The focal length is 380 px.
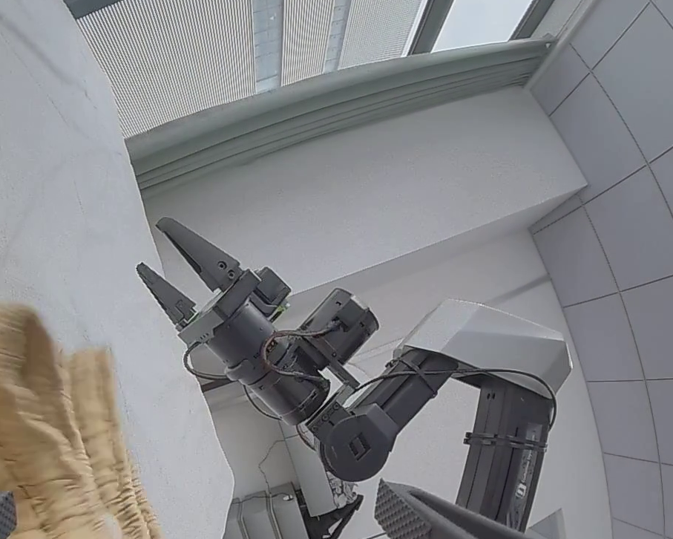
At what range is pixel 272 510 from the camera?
6.682 feet

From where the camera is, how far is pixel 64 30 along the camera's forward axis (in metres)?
0.657

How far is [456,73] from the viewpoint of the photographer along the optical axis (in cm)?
210.8

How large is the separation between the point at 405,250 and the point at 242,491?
5.866 feet

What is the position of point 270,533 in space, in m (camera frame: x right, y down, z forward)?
(-0.287, 1.564, 1.993)

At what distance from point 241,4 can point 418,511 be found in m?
1.592

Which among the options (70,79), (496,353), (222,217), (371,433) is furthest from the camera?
(222,217)

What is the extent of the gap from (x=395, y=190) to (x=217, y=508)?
1.827 m

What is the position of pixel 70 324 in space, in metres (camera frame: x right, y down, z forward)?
(-0.235, 0.048, 0.285)

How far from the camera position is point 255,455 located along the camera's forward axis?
2.293 metres

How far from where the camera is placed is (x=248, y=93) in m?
1.708

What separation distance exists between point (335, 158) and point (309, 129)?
0.223 m

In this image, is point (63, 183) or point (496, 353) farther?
point (63, 183)

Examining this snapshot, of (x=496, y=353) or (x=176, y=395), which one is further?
(x=176, y=395)

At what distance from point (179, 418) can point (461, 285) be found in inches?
102.59

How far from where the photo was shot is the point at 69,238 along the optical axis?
35.3 centimetres

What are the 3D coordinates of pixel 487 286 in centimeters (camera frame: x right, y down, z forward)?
(112.7, 11.1, 296.5)

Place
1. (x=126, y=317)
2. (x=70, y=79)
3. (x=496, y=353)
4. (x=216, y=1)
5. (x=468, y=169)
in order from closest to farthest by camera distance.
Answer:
(x=496, y=353), (x=126, y=317), (x=70, y=79), (x=216, y=1), (x=468, y=169)

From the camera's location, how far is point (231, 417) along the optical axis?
2298mm

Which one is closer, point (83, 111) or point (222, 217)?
point (83, 111)

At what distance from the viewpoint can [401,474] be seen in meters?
2.473

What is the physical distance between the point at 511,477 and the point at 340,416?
16.8 cm

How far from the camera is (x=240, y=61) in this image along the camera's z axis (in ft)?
4.955
